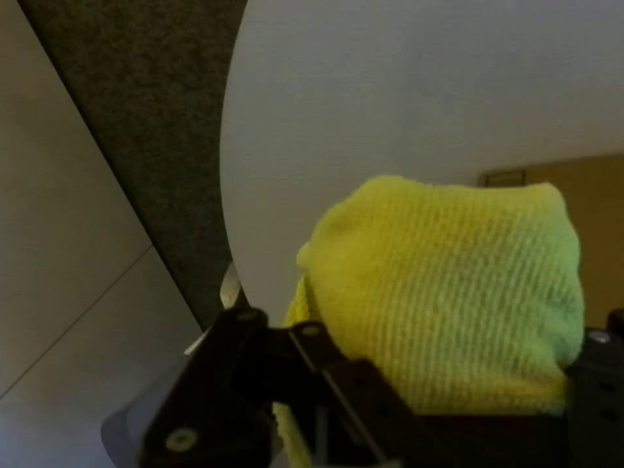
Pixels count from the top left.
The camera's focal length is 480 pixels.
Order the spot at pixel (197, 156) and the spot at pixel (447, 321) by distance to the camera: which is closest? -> The spot at pixel (447, 321)
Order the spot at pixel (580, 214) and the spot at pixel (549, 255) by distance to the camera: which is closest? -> The spot at pixel (549, 255)
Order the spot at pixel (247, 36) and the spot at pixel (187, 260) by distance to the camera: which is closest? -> The spot at pixel (247, 36)
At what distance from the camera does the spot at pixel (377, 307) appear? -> 4.7 inches
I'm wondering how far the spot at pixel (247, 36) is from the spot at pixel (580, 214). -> 14.8 inches
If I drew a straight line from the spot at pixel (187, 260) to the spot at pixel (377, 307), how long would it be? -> 86.2 inches
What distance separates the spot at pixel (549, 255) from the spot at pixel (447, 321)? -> 1.2 inches
